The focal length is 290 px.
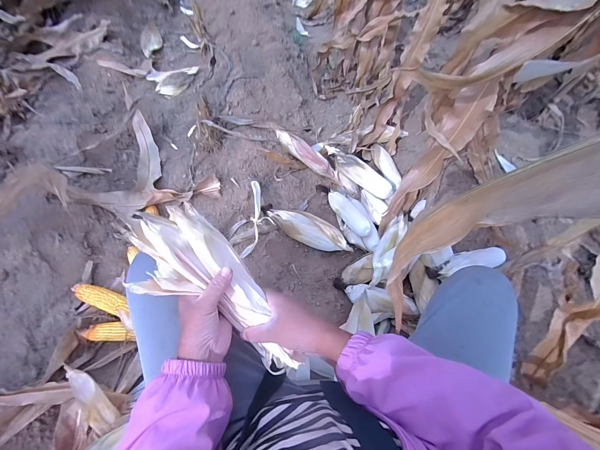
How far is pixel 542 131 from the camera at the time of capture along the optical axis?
1.332m

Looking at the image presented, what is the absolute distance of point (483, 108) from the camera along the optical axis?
0.739 m

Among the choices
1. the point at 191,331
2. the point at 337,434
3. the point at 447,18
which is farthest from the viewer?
the point at 447,18

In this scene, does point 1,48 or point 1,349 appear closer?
point 1,349

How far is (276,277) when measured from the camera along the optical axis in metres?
0.862

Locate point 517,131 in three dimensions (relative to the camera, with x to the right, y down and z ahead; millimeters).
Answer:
(1055, -456, 1393)

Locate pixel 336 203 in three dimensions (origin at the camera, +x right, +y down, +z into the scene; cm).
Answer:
(13.1, -8.0, 103.9)

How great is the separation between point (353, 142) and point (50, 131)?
3.958 feet

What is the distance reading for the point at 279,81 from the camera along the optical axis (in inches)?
53.51

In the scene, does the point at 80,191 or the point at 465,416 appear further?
the point at 80,191

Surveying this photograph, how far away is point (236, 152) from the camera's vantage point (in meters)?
1.101

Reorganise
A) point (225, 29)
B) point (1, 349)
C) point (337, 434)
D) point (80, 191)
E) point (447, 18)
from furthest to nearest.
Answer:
point (447, 18) → point (225, 29) → point (80, 191) → point (1, 349) → point (337, 434)

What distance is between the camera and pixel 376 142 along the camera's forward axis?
4.035 ft

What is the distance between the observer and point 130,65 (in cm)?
139.6

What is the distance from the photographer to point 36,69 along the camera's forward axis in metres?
1.265

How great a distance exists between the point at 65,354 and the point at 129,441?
0.713 m

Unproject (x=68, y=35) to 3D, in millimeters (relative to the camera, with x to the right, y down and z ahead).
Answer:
(-1084, -889, 1344)

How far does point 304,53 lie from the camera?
1580 millimetres

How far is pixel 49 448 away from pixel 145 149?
1.003 m

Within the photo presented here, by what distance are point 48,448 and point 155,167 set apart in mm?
921

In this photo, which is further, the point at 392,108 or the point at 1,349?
the point at 392,108

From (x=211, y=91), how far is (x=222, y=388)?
135.0cm

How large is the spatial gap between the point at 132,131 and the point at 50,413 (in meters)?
1.002
